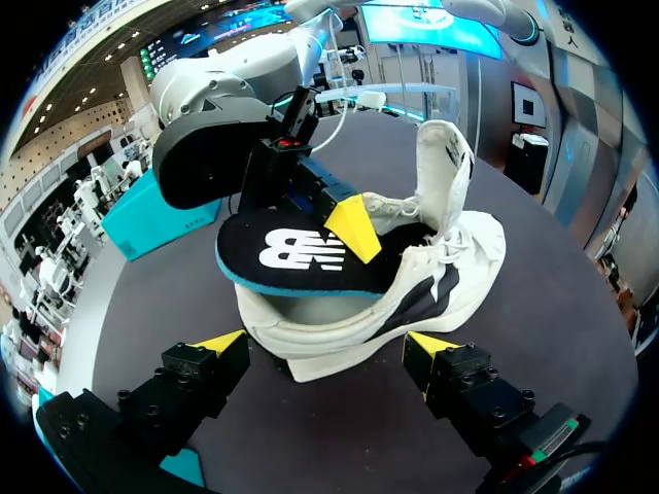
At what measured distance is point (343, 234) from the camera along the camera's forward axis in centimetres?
12.8

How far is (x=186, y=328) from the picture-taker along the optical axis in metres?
0.241

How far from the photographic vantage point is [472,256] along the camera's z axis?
0.537ft

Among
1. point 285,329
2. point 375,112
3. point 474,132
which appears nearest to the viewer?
point 285,329

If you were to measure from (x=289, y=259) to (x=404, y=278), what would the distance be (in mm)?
66

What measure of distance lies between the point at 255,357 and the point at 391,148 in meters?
0.538

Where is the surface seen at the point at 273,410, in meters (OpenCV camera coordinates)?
(-0.051, 0.150, 0.163)

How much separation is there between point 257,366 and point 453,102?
9.494ft

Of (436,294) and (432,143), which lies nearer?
(432,143)

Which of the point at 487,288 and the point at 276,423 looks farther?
the point at 487,288

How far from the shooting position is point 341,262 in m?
0.122

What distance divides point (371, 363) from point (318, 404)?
63 millimetres

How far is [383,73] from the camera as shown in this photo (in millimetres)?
3456

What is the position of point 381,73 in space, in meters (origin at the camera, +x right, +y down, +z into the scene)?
(1.190, -3.943, 3.501)

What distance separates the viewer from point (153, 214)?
34.8cm

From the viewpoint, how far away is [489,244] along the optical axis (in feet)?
0.559

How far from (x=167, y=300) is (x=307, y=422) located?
0.290 m

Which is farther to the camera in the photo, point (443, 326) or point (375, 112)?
point (375, 112)

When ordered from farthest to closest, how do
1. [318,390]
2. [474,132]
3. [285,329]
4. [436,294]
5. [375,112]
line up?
1. [474,132]
2. [375,112]
3. [318,390]
4. [436,294]
5. [285,329]

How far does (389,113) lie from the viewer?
12.000 feet

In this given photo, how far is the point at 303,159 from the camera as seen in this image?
13.6 centimetres

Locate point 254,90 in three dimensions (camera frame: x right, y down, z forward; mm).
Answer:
(-79, -177, 179)

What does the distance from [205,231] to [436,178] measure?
16.43 inches
